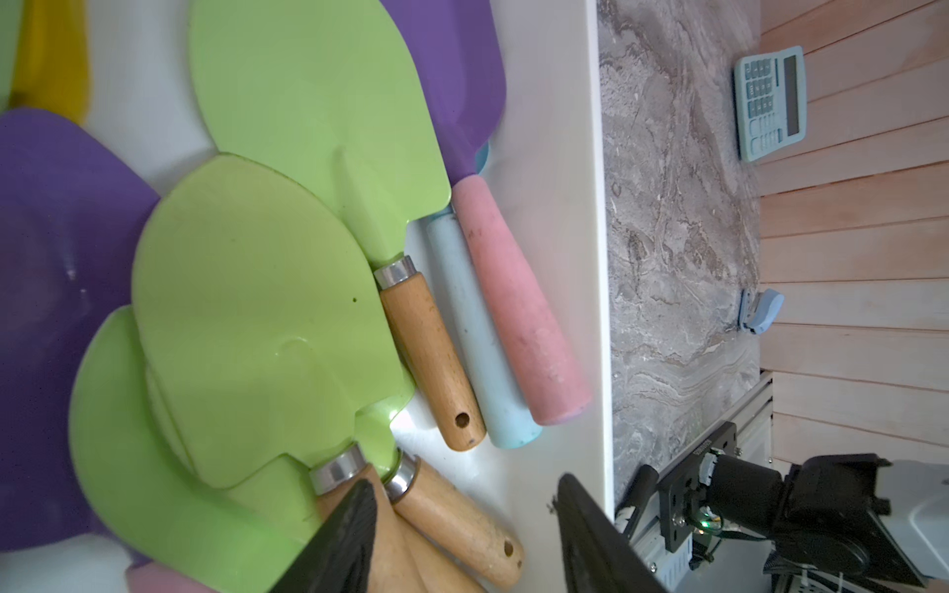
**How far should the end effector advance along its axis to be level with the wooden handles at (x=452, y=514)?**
3.1cm

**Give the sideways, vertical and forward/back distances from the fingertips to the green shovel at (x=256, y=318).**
left: 7.0cm, up: 3.4cm, forward: 3.4cm

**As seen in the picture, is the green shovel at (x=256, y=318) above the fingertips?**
yes

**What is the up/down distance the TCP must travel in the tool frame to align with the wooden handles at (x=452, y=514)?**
down: 5.9cm

